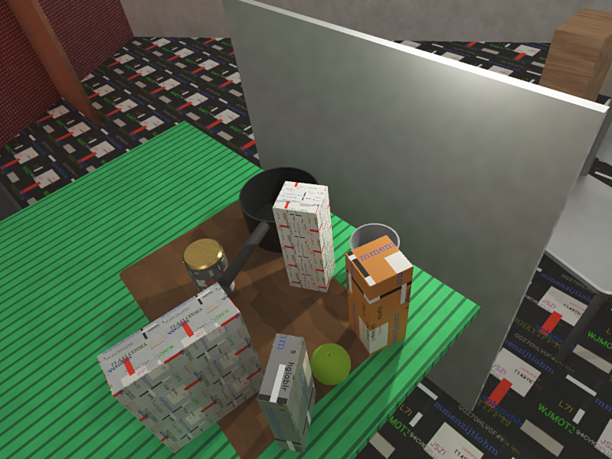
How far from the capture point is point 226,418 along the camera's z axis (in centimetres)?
69.1

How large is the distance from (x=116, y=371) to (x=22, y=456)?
32.8cm

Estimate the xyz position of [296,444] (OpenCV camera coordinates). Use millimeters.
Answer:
(-13, 307, 621)

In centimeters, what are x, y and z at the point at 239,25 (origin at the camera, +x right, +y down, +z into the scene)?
(-18.9, -57.8, 123.5)

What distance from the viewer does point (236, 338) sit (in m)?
0.59

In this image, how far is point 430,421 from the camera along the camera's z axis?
5.085 feet

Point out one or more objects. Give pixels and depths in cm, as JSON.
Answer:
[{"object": "box", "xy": [306, 234], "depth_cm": 72.4}, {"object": "can", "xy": [206, 264], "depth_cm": 77.1}]

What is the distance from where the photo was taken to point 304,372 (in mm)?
595

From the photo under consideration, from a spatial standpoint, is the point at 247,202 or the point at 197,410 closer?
the point at 197,410

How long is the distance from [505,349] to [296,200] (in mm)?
1372

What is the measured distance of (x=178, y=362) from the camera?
54.5cm

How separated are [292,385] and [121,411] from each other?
1.181 ft

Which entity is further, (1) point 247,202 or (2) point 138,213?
(2) point 138,213

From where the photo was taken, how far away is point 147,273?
917 millimetres

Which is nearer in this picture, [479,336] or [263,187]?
[263,187]

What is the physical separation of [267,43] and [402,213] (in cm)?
59.0

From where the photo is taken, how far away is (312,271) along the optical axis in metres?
0.80

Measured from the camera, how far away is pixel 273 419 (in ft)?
1.84
